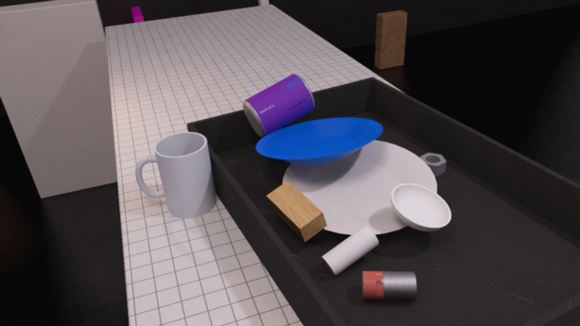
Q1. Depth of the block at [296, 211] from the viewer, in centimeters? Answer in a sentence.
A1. The block at [296, 211] is at a depth of 63.7 cm.

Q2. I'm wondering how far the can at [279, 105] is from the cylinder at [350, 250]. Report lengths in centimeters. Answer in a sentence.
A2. The straight-line distance between the cylinder at [350, 250] and the can at [279, 105] is 31.4 cm.

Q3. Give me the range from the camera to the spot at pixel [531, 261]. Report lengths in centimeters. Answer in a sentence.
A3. The distance between the lens and the spot at pixel [531, 261] is 61.2 cm.

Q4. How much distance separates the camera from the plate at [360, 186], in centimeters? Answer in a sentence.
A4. The plate at [360, 186] has a depth from the camera of 73.3 cm.

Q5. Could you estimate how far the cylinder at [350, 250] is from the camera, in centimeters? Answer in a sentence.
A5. Relative to the camera, the cylinder at [350, 250] sits at a depth of 59.6 cm.

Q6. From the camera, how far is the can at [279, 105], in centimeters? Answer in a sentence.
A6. The photo places the can at [279, 105] at a depth of 81.0 cm.

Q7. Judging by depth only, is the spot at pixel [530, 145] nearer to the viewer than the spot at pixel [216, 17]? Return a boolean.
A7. false

